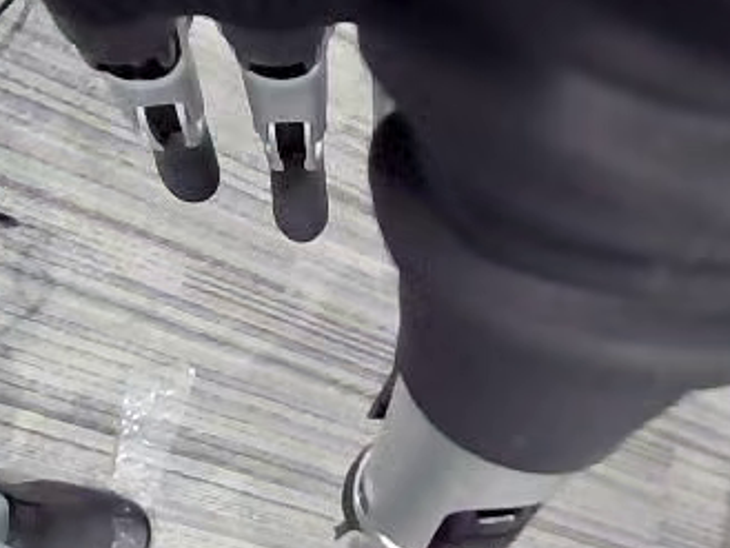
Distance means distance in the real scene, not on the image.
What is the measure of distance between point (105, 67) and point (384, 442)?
0.10 metres

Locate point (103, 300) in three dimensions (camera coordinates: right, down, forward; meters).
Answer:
(-0.234, 0.026, 0.603)

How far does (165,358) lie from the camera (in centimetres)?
60.9

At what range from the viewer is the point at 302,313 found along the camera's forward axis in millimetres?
650

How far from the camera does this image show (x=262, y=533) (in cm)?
60.2

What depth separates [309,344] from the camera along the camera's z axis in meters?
0.65

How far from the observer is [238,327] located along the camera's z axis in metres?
0.63

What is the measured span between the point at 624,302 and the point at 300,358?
0.58 meters

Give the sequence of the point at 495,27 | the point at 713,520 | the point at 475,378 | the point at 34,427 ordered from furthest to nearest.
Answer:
the point at 713,520 > the point at 34,427 > the point at 475,378 > the point at 495,27

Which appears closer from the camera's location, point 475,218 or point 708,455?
point 475,218

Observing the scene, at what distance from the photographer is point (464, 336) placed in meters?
0.08

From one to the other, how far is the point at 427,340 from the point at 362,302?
22.97 inches

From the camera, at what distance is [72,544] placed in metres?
0.54

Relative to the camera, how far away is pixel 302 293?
654 millimetres

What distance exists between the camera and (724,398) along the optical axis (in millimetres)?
783

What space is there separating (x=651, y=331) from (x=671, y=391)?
14 mm

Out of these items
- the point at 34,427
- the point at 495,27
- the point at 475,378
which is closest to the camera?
the point at 495,27

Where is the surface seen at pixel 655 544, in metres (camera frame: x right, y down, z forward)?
(0.328, 0.306, 0.724)

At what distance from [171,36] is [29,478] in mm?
548

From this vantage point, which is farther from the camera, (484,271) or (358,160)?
(358,160)

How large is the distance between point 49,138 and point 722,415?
788 mm

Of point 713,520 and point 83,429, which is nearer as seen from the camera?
point 83,429

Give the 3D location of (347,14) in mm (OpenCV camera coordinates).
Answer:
(-2, -30, 79)
